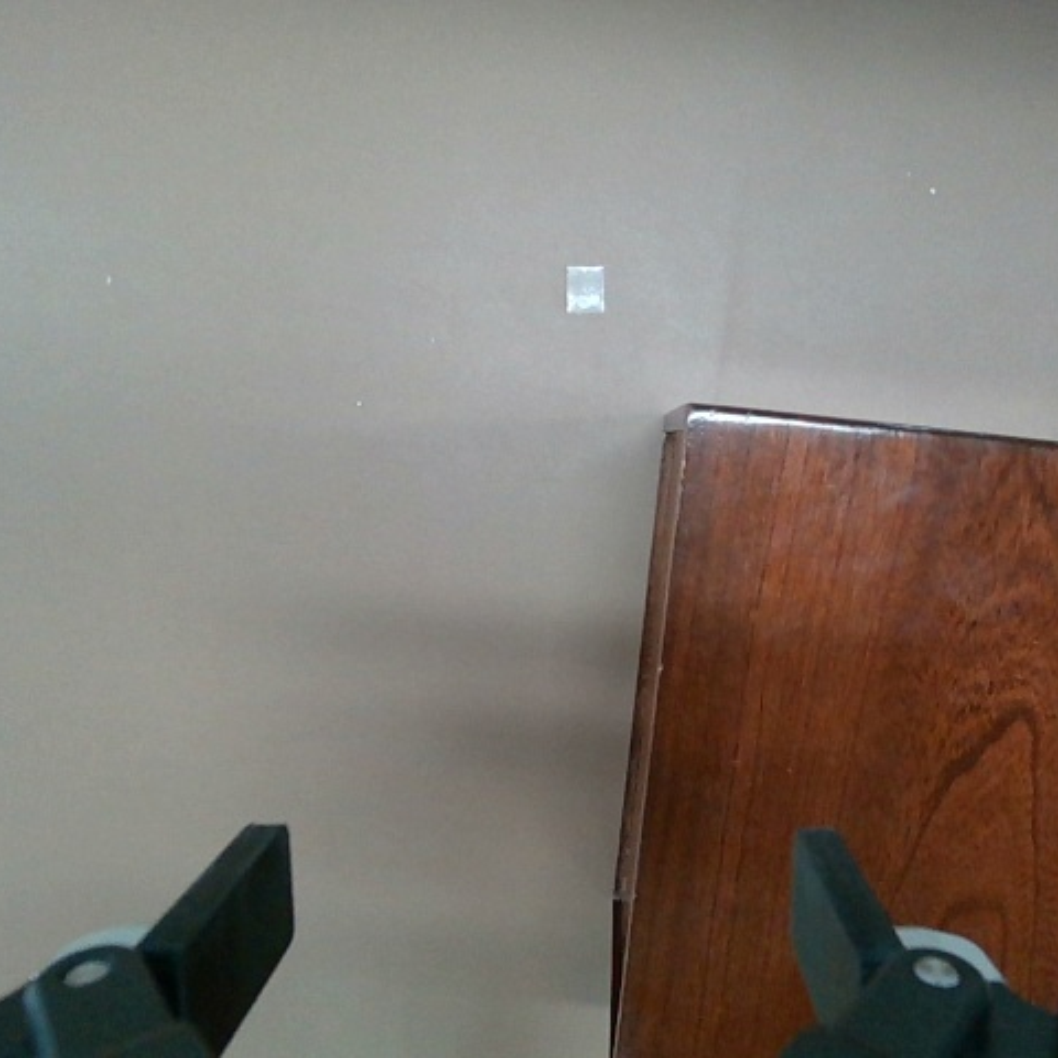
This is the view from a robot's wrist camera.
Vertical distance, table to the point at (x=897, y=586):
0 mm
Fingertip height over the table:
201 mm
